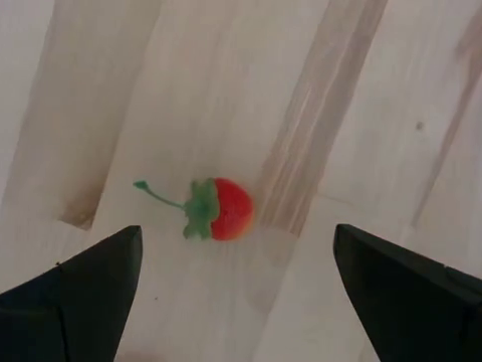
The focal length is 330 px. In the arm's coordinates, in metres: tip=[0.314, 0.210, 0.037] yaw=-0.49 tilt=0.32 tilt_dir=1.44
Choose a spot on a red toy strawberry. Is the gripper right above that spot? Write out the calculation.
Red toy strawberry: at (219, 206)
Going straight down, the gripper lands at: (239, 222)
Offset right in the image ≈ -0.008 m
Offset up in the image ≈ 0.007 m
Image right, in the arm's axes = (cos(yaw), sin(yaw)) = (cos(-0.49), sin(-0.49)) = (0.882, -0.471)
Image up, in the arm's axes = (-sin(yaw), cos(yaw)) = (0.471, 0.882)
Move = offset right * image right + offset up * image up = -0.008 * (0.882, -0.471) + 0.007 * (0.471, 0.882) = (-0.004, 0.010) m
Goal = tip + move = (0.314, 0.210) + (-0.004, 0.010) = (0.310, 0.220) m
Length of the move = sqrt((-0.004)^2 + 0.010^2) = 0.011 m
Lined up (within 0.02 m)? 0.011 < 0.02, so yes
